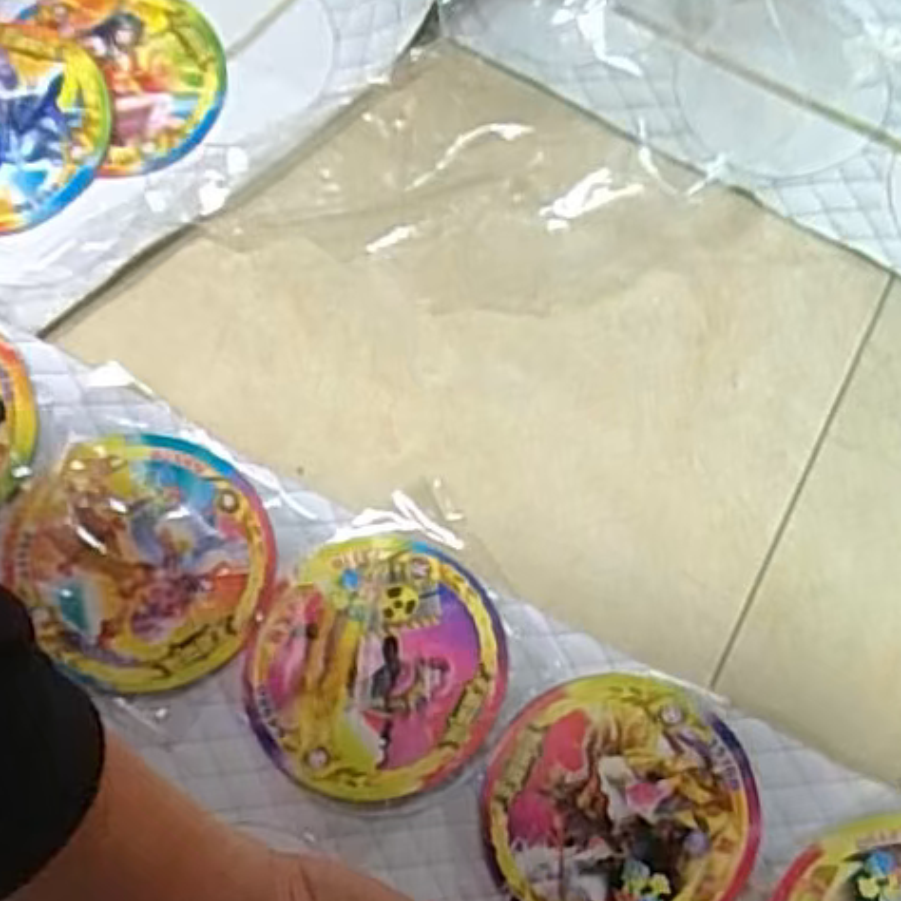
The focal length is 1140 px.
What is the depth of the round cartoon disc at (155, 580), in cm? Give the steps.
Edges: (0, 563), (277, 563)
True size ≈ 10.4 cm
Size in the image = 277 - 0 = 277 px
Distance from the camera = focal length × true size / size in the image = 1140 × 10.4 / 277 = 42.8 cm
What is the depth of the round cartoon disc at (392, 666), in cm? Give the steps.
Edges: (375, 526), (375, 810)
True size ≈ 10.4 cm
Size in the image = 810 - 526 = 284 px
Distance from the camera = focal length × true size / size in the image = 1140 × 10.4 / 284 = 41.7 cm
